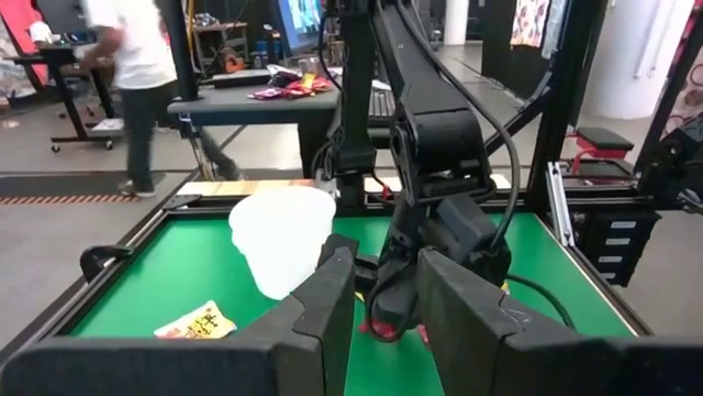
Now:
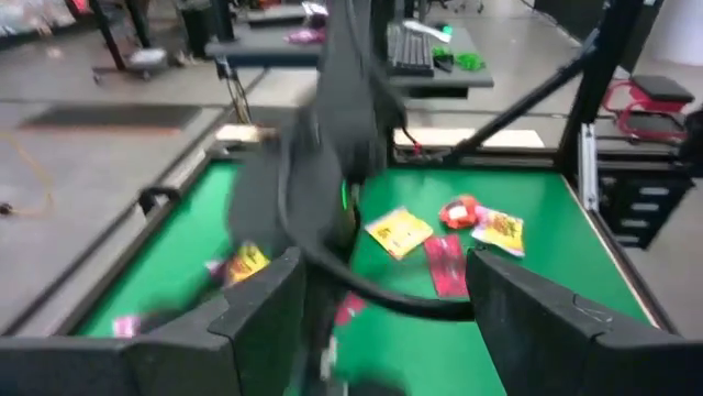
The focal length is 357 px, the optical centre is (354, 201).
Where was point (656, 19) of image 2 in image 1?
[587, 81]
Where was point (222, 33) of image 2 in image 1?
[186, 93]
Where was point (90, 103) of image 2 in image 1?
[45, 173]
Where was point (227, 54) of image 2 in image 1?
[191, 111]
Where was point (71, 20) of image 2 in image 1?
[32, 92]
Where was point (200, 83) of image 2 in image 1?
[165, 149]
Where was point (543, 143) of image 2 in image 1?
[511, 185]
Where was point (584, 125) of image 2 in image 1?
[550, 163]
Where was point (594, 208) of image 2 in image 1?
[572, 244]
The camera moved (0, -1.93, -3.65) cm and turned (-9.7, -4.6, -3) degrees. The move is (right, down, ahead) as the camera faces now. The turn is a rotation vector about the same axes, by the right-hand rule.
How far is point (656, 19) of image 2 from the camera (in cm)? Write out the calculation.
Match in image 1: (587, 81)
Lens distortion: small
With the camera's turn undone = (587, 81) rotated by (9.7, 4.6, 3) degrees = (659, 14)
Parallax in y = 14 - 19 = -5 px, too small to triangulate
Estimated depth ≈ 321.5 cm
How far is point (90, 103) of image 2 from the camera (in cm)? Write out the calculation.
Match in image 1: (45, 173)
Lens distortion: small
With the camera's turn undone = (45, 173) rotated by (9.7, 4.6, 3) degrees = (87, 99)
Parallax in y = 99 - 103 = -4 px, too small to triangulate
Estimated depth ≈ 329.1 cm
